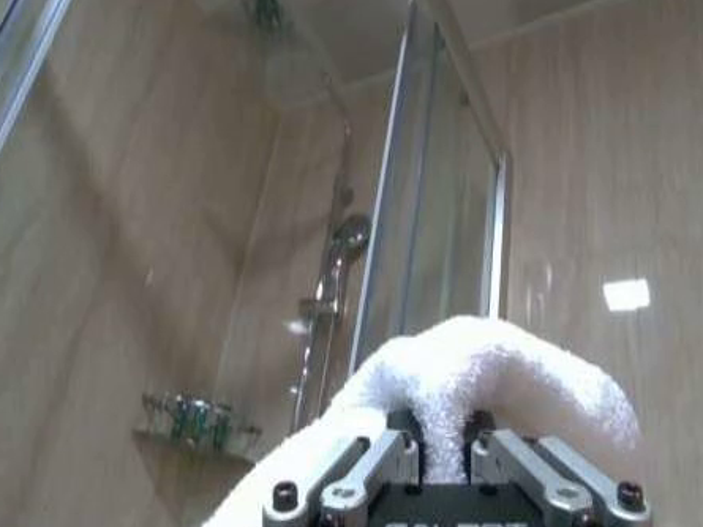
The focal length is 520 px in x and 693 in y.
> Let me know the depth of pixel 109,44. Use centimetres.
Around 134.0 centimetres.
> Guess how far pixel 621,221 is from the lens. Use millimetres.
Approximately 1023 millimetres.
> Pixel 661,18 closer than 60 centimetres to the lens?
No
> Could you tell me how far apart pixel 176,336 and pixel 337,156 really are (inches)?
approx 23.0 inches
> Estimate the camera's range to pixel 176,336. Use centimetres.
It's roughly 143.7 centimetres from the lens.
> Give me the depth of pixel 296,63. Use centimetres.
The camera is 157.9 centimetres from pixel 296,63.
